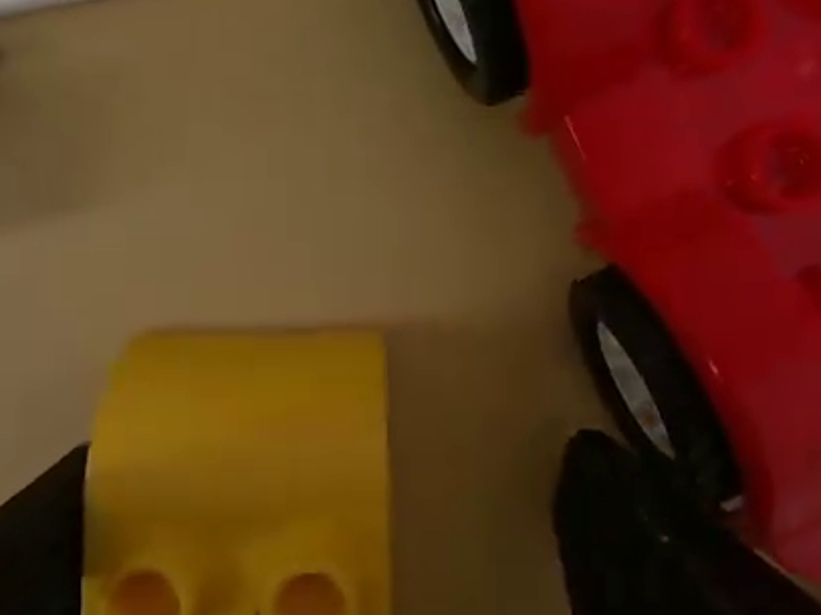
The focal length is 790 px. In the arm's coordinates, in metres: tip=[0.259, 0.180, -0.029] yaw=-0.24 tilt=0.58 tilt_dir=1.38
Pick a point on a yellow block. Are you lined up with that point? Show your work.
Yellow block: at (243, 515)
Where the gripper would land: (340, 482)
Offset right in the image ≈ -0.009 m
Offset up in the image ≈ 0.001 m
Image right, in the arm's axes = (cos(yaw), sin(yaw)) = (cos(-0.24), sin(-0.24)) = (0.971, -0.238)
Image up, in the arm's axes = (-sin(yaw), cos(yaw)) = (0.238, 0.971)
Move = offset right × image right + offset up × image up = -0.009 × (0.971, -0.238) + 0.001 × (0.238, 0.971) = (-0.009, 0.003) m
Goal = tip + move = (0.259, 0.180) + (-0.009, 0.003) = (0.250, 0.183) m
Distance to move = √((-0.009)² + 0.003²) = 0.009 m
Lined up (within 0.02 m)? 0.009 < 0.02, so yes
